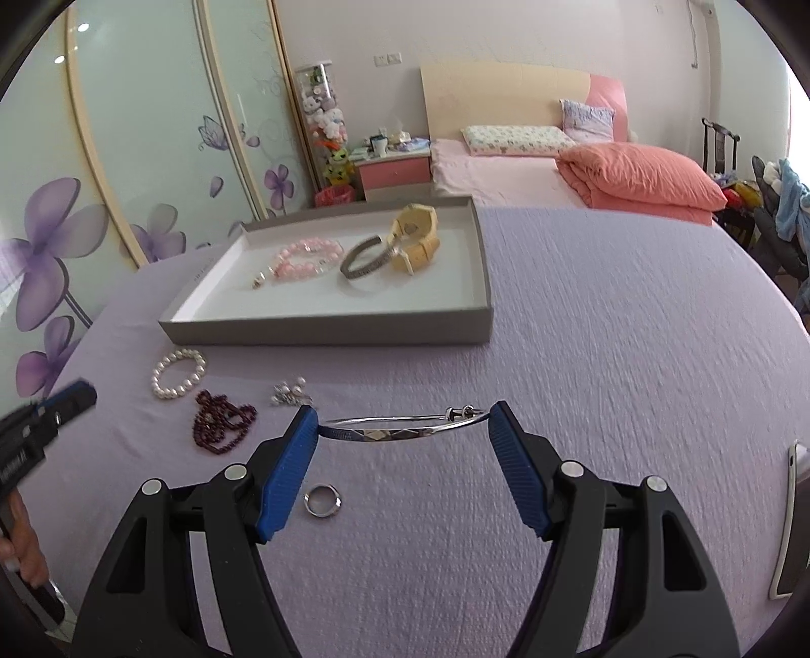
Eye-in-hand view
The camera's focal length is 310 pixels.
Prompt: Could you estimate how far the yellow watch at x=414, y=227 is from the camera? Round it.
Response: 33 centimeters

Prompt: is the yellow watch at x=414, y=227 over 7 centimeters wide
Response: no

